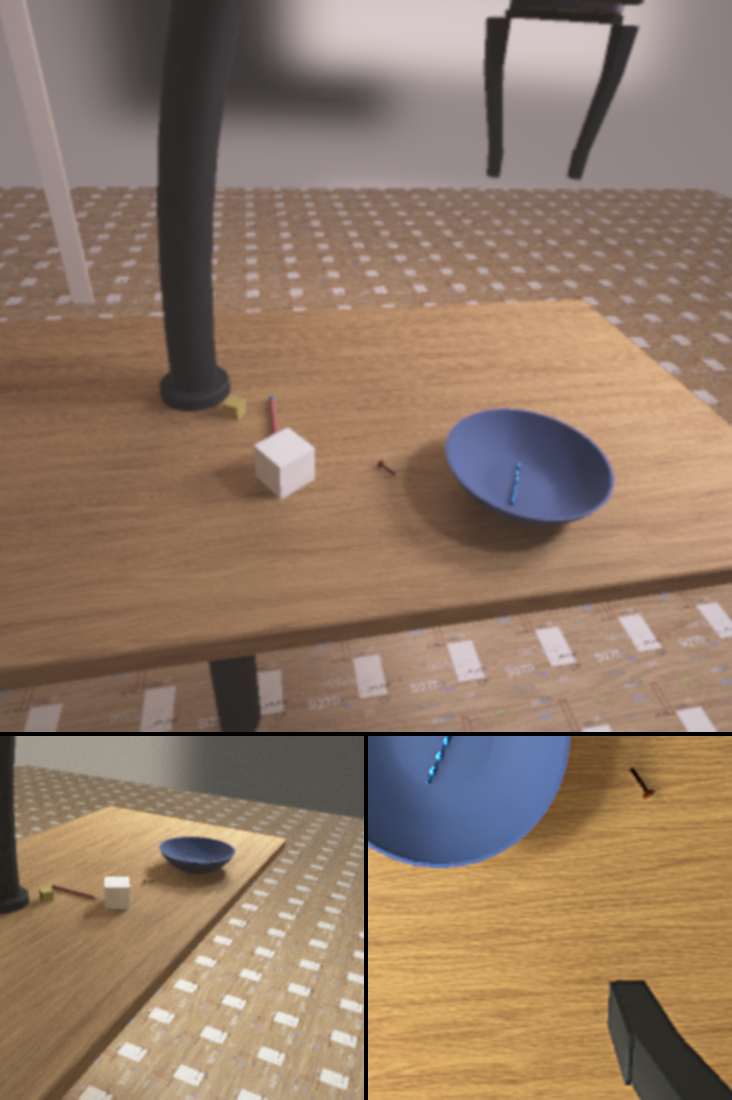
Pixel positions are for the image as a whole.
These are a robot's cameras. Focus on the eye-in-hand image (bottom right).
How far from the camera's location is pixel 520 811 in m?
0.423

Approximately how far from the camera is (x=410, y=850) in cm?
41.8

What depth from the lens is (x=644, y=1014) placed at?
12.8 centimetres

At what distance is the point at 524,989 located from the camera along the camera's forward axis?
19.72 inches

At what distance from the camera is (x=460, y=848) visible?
0.425 m
